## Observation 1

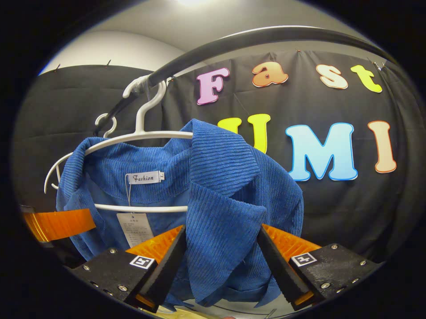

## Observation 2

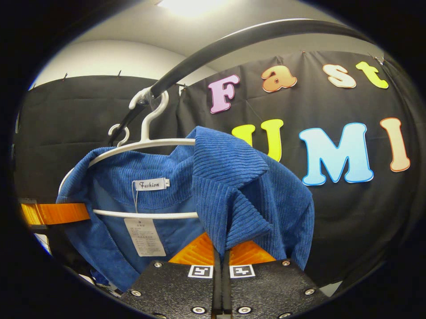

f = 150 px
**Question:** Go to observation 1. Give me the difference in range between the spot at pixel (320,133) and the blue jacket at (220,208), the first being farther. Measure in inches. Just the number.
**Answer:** 16.3

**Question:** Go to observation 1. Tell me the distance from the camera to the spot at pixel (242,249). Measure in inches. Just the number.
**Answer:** 4.9

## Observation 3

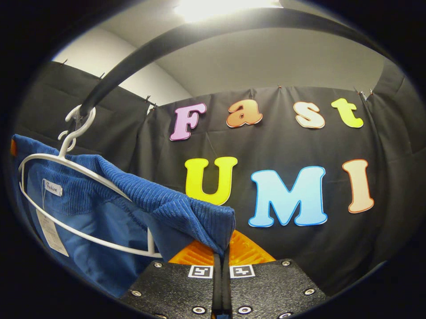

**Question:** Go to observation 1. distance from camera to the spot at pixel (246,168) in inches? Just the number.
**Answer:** 6.5

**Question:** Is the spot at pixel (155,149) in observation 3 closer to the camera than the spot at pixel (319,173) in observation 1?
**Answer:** No

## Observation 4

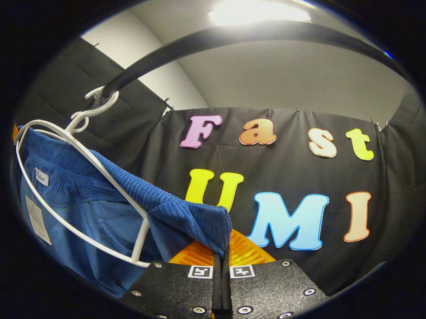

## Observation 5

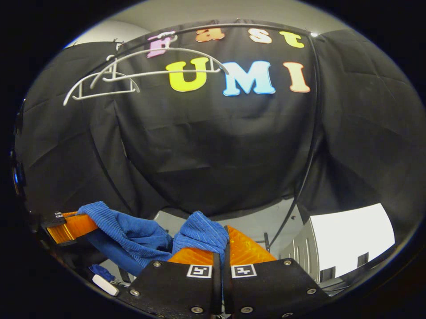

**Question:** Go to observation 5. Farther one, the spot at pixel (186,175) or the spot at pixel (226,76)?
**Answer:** spot at pixel (186,175)

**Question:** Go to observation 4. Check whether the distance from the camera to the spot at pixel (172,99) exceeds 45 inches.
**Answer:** Yes

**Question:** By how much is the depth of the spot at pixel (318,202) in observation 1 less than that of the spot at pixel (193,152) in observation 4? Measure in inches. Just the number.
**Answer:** 18.4

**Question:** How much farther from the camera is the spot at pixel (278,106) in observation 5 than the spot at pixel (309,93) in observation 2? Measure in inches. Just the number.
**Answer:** 11.6

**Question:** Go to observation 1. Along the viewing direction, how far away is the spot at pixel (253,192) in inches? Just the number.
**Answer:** 6.4

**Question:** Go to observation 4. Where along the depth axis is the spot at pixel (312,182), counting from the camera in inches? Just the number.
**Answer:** 21.6

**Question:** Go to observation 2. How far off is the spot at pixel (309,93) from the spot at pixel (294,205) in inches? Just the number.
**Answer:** 30.0

